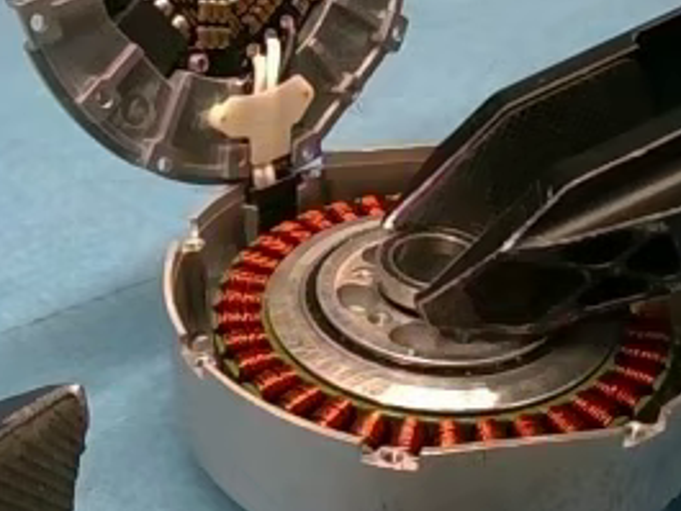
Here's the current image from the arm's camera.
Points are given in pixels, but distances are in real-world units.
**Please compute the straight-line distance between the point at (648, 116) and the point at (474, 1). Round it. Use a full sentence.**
A straight line from the point at (648, 116) to the point at (474, 1) would be 21 cm long.

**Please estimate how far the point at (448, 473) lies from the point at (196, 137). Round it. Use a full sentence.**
The vector from the point at (448, 473) to the point at (196, 137) has a length of 8 cm.

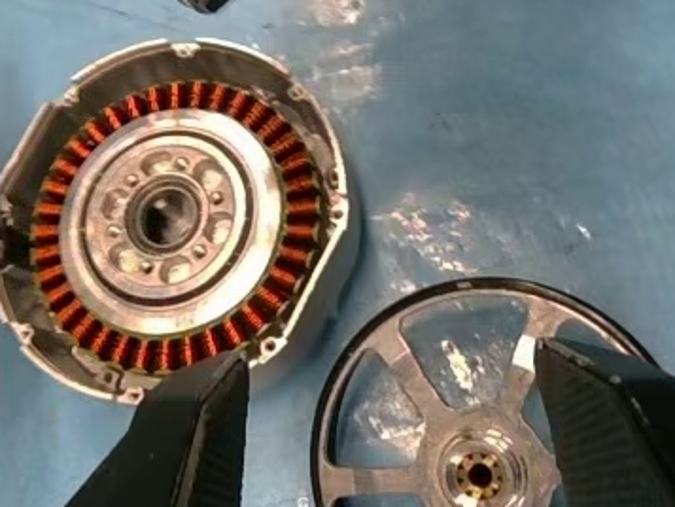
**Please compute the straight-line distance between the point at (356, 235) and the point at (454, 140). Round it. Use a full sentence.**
A straight line from the point at (356, 235) to the point at (454, 140) would be 5 cm long.

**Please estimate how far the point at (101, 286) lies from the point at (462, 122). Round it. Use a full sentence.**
The vector from the point at (101, 286) to the point at (462, 122) has a length of 11 cm.

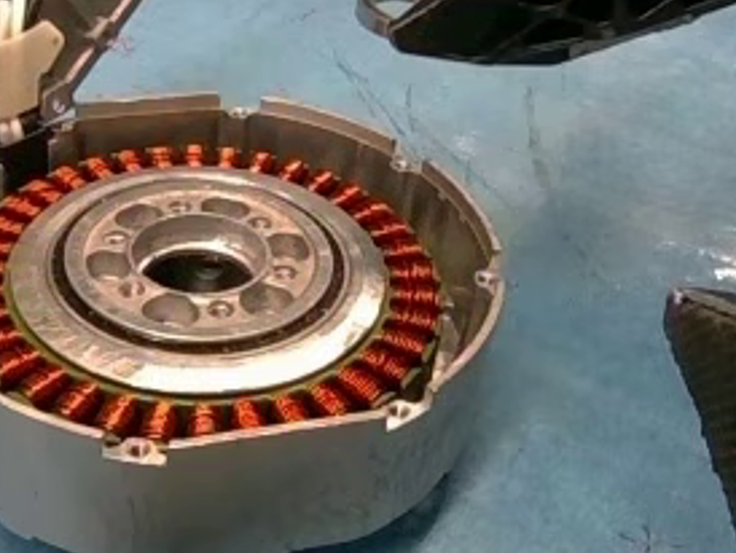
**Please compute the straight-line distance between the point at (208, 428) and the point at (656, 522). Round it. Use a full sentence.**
A straight line from the point at (208, 428) to the point at (656, 522) would be 8 cm long.

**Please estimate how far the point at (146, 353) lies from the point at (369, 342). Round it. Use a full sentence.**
The vector from the point at (146, 353) to the point at (369, 342) has a length of 3 cm.

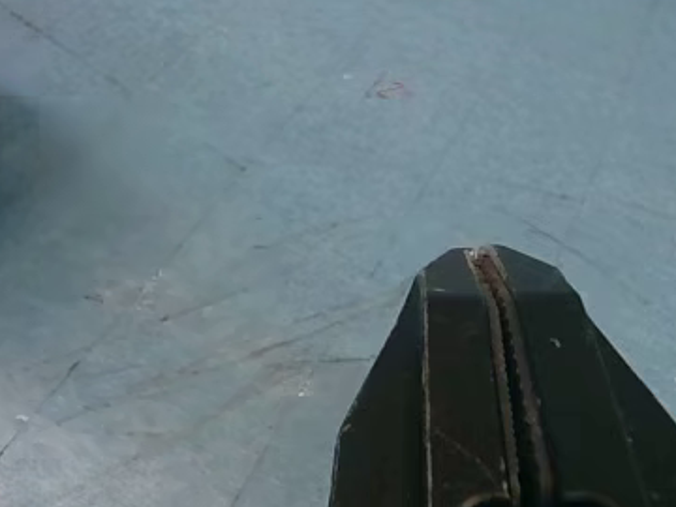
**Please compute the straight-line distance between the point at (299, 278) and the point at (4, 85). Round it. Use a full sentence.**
A straight line from the point at (299, 278) to the point at (4, 85) would be 9 cm long.

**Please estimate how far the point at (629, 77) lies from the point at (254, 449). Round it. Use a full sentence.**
The vector from the point at (629, 77) to the point at (254, 449) has a length of 16 cm.

